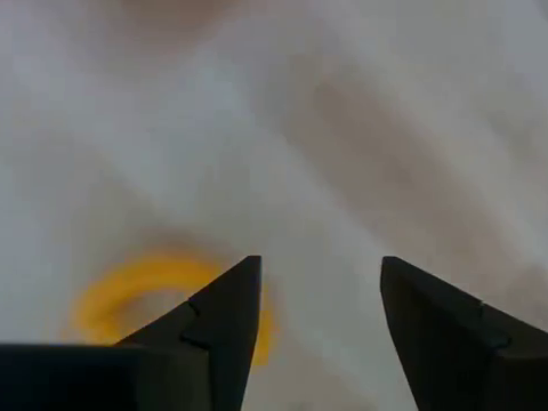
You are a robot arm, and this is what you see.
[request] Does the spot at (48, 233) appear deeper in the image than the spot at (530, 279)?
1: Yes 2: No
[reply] 2
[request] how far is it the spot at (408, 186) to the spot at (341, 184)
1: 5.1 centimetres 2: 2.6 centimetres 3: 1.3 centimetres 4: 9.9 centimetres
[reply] 2
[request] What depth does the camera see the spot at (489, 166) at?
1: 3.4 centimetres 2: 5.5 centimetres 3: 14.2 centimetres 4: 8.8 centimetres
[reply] 3
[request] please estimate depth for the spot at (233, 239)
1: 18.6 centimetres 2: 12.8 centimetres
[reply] 2
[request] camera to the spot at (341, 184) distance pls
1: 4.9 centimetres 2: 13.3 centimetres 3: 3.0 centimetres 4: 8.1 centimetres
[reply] 2
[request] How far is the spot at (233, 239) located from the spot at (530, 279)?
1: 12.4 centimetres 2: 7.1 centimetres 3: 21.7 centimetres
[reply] 1
